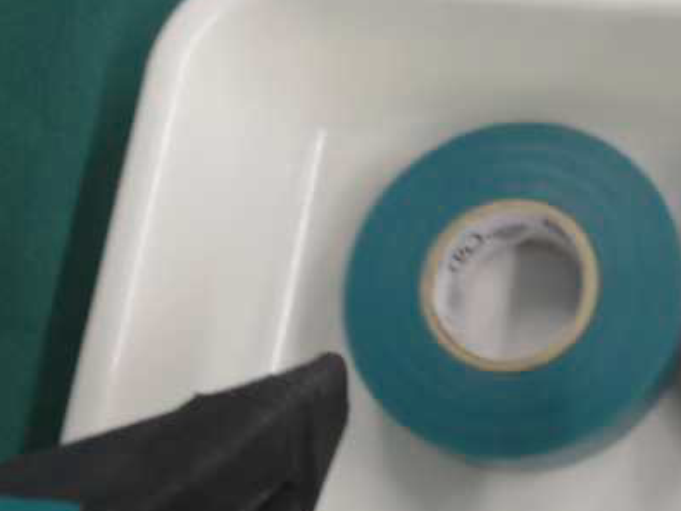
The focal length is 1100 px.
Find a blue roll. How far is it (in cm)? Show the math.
Location: (564, 403)
Edge pixels: (506, 125), (523, 458)
Apparent size = sqrt((523 - 506)**2 + (458 - 125)**2) = 333 px
Actual size ~ 7.0 cm
Distance = focal length * actual size / apparent size = 1100 * 7.0 / 333 = 23.1 cm
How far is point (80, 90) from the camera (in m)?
0.27
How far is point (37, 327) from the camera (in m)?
0.26
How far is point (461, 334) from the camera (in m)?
0.23
